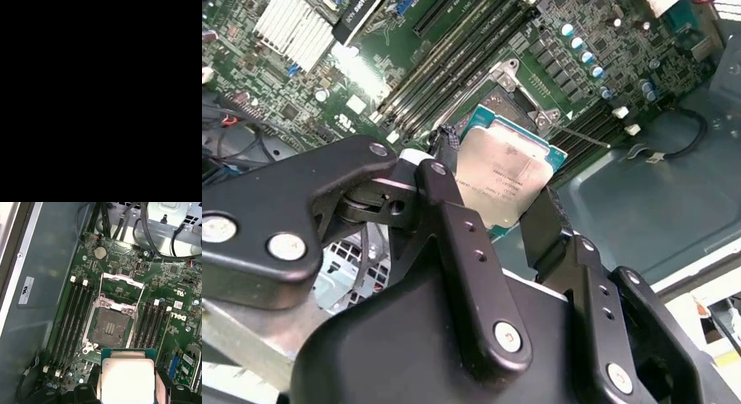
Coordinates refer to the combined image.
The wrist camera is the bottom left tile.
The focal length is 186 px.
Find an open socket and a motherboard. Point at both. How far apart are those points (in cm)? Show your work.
Open socket: at (109, 328), depth ≈ 29.9 cm
Motherboard: at (188, 300), depth ≈ 30.0 cm
Gap across the image ≈ 13.5 cm
Depth gap = 30.0 - 29.9 = 0.1 cm
Total distance = √(gap across the image² + depth gap²) = √(13.5² + 0.1²) = 13.5 cm
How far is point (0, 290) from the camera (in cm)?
15.4
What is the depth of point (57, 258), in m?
0.24
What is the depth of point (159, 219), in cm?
22.4
